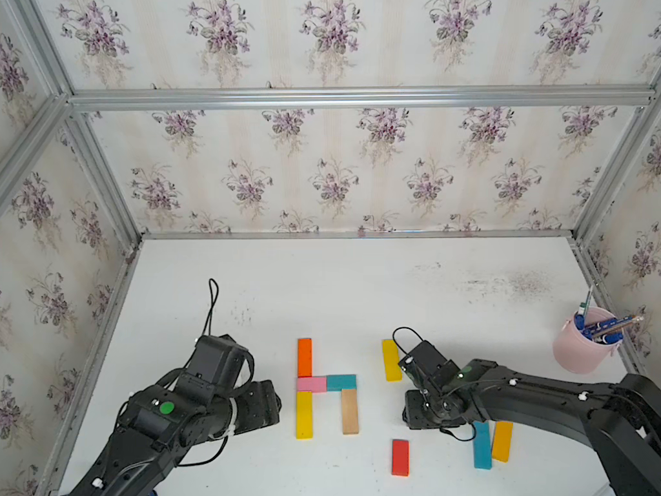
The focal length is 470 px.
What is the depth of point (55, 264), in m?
0.942
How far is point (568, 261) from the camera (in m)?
1.203
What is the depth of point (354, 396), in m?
0.946
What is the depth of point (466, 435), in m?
0.893
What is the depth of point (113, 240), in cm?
119.5
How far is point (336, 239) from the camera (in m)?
1.241
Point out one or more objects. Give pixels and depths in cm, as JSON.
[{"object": "natural wood block", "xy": [350, 403], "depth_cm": 92.5}, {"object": "pink block", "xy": [303, 382], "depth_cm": 96.3}, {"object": "yellow block left group", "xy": [305, 400], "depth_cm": 93.3}, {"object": "red block", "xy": [399, 448], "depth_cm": 86.9}]
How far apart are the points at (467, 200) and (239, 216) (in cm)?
58.4
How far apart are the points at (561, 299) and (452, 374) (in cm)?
52.1
